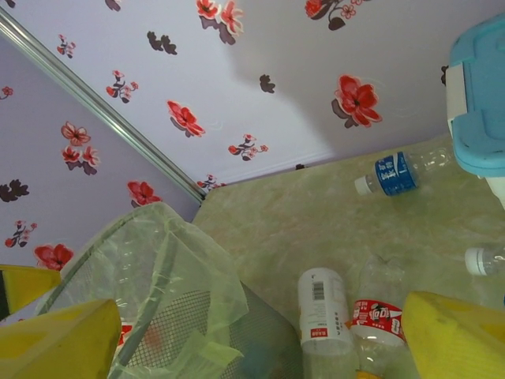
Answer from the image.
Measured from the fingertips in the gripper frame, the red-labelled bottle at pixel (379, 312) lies 14.2 cm right, 20.4 cm down and 19.3 cm forward.
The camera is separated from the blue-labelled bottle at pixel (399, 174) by 47.3 cm.
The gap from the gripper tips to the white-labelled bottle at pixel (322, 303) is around 33.9 cm.
